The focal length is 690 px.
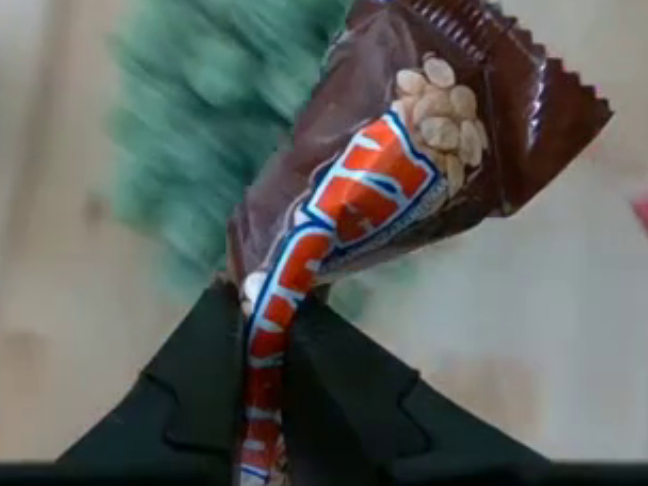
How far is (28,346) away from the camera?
1.063 feet

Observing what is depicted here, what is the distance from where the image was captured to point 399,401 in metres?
0.073

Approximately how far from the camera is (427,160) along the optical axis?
0.097 metres

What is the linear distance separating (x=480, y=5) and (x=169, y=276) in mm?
250

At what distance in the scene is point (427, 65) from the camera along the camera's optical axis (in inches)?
3.86

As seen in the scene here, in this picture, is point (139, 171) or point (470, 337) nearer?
point (139, 171)

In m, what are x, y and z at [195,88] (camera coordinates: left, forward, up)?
(0.040, 0.209, 0.048)

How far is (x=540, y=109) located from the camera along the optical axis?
0.334 feet

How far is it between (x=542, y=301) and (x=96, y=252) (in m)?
0.205

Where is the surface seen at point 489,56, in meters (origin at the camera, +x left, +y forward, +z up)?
(-0.022, 0.100, 0.026)

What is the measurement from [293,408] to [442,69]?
0.164 ft

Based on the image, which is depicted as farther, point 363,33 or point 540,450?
point 540,450

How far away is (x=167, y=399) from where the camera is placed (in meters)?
0.069

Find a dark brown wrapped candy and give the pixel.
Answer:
(416, 120)

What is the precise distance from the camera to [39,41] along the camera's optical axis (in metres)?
0.348

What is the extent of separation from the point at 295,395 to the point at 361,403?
17 millimetres

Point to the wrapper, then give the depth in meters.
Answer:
[269,312], 0.094 meters

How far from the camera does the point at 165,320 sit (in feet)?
1.065

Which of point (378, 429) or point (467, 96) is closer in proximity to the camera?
point (378, 429)
